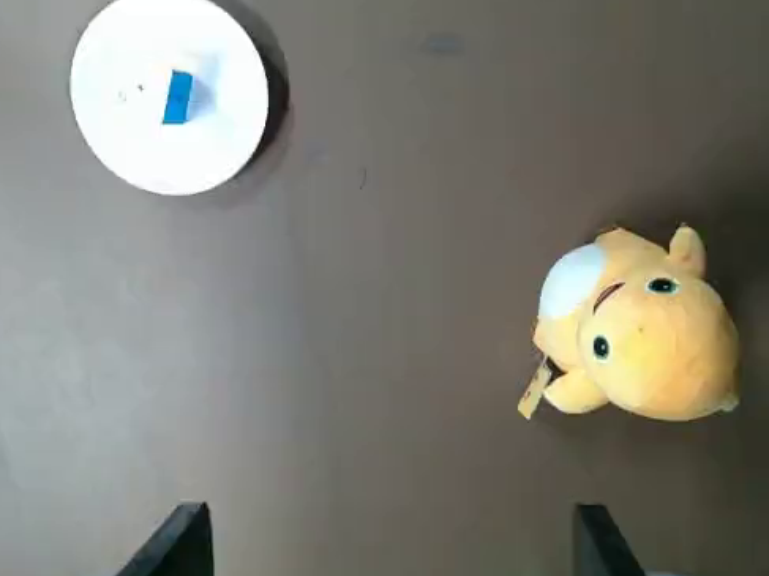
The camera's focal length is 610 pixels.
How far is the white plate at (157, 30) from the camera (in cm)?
57.9
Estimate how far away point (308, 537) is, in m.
0.677
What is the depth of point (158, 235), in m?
0.612
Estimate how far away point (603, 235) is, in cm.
59.5
